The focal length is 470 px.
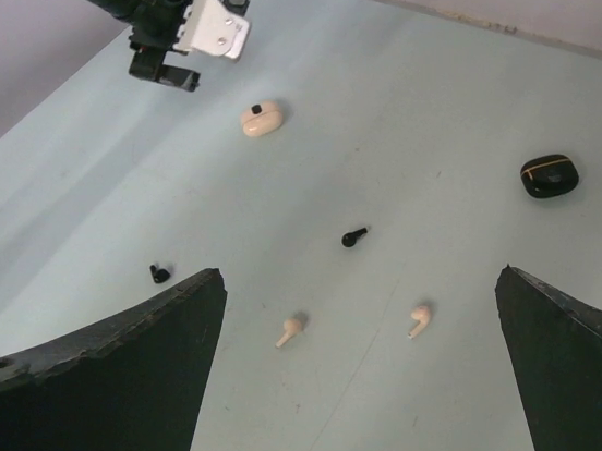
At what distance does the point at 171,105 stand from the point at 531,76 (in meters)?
0.488

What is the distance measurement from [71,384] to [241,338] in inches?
16.23

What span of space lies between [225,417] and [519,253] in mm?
318

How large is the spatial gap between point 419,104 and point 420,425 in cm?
36.9

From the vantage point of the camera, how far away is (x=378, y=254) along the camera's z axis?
478 millimetres

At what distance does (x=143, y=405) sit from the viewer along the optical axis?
100 mm

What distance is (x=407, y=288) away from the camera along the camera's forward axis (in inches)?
17.74

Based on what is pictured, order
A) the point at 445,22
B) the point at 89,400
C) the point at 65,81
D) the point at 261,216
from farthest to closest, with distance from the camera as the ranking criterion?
the point at 65,81, the point at 445,22, the point at 261,216, the point at 89,400

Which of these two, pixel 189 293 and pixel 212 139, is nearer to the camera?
pixel 189 293

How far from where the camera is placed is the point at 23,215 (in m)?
0.666

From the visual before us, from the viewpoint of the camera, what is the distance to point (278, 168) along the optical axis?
57.8 centimetres

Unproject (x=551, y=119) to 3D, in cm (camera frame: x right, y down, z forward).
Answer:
(28.3, -12.0, 49.7)

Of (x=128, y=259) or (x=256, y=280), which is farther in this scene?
(x=128, y=259)

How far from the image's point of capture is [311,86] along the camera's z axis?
2.085 feet

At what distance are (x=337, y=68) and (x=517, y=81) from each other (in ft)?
0.779

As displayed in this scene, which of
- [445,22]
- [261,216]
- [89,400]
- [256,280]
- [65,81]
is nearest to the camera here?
[89,400]

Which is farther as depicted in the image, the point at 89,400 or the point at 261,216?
the point at 261,216

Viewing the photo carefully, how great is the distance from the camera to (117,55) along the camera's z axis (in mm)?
804

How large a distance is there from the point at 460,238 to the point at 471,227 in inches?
0.65

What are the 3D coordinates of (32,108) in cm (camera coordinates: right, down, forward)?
(-45.0, -19.9, 85.2)

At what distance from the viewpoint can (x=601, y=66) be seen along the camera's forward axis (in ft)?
1.677

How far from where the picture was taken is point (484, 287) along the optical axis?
426 millimetres

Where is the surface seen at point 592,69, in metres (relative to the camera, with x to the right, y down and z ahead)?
(0.346, -0.186, 0.514)
